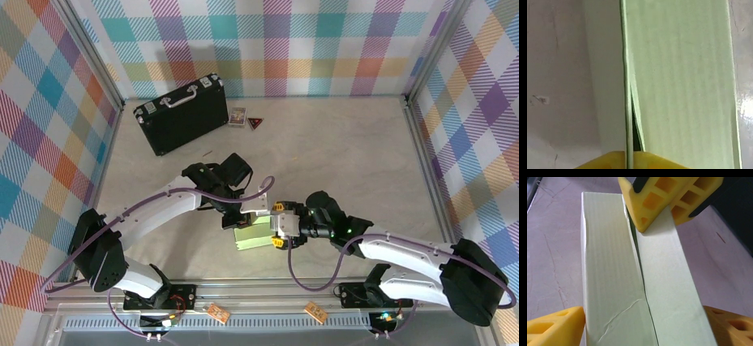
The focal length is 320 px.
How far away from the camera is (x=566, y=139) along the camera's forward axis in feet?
0.69

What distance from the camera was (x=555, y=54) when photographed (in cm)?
20.2

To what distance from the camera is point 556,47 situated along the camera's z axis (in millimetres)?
202

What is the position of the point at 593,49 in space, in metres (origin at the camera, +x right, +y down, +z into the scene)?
(-0.027, -0.021, 0.185)

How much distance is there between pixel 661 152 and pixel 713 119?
2.1cm

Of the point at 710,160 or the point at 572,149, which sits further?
the point at 572,149

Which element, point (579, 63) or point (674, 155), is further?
point (579, 63)

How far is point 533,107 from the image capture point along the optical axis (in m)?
0.20

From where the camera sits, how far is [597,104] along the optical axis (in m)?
0.21

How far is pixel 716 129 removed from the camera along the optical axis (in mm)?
110

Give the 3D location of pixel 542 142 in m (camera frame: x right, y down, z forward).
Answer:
(-0.063, 0.037, 0.208)

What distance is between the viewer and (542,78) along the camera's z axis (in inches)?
7.98

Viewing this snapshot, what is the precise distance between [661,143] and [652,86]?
18mm

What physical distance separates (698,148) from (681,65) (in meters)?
0.03

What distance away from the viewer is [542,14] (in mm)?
197

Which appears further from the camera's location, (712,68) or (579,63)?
(579,63)

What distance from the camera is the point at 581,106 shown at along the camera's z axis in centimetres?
20.9

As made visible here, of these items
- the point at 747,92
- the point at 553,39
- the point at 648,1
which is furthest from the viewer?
the point at 747,92

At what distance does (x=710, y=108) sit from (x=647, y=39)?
1.25 inches

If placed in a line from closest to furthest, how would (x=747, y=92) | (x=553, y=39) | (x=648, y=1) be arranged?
(x=648, y=1)
(x=553, y=39)
(x=747, y=92)

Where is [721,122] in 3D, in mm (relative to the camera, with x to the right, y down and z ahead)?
(27, 13, 110)
